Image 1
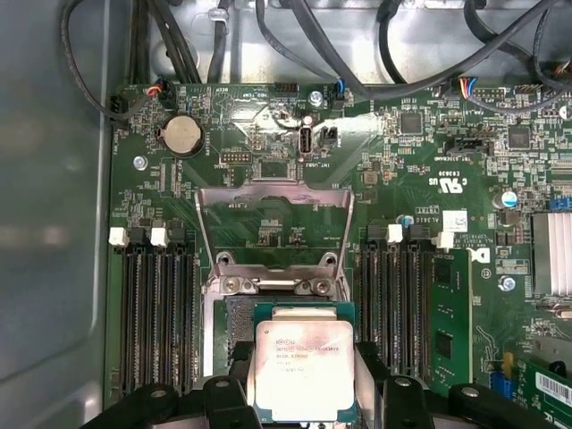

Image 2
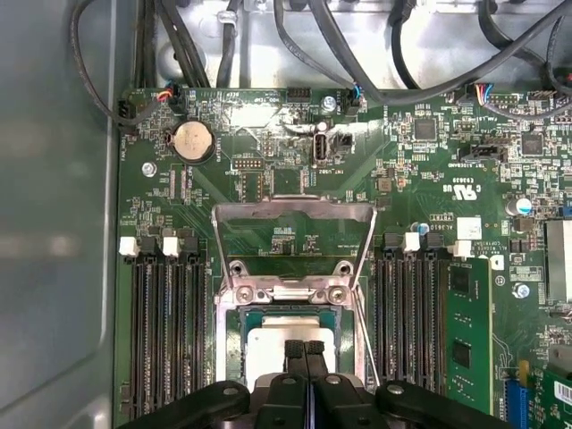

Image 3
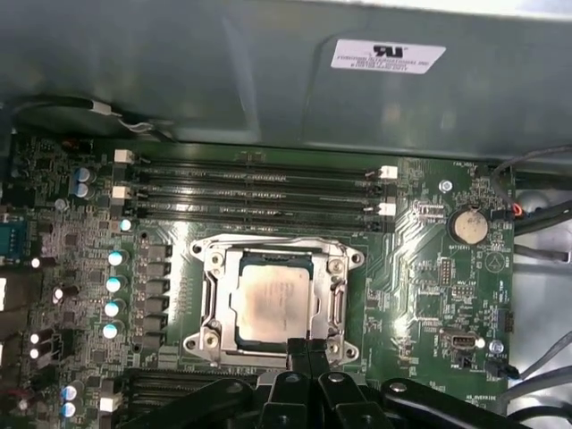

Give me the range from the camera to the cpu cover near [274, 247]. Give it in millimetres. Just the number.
208

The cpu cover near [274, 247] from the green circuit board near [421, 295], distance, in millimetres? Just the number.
92

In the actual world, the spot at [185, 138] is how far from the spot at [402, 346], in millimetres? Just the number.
179

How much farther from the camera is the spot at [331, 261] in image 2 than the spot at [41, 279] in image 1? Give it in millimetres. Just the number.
42

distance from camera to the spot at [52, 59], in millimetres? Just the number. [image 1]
147

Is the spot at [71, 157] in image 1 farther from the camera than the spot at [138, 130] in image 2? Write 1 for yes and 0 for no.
0

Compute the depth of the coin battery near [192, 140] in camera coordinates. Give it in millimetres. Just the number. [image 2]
181

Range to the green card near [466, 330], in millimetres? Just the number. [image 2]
162

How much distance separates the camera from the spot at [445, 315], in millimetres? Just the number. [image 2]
176

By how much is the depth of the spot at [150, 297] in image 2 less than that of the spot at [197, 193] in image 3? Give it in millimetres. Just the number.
30

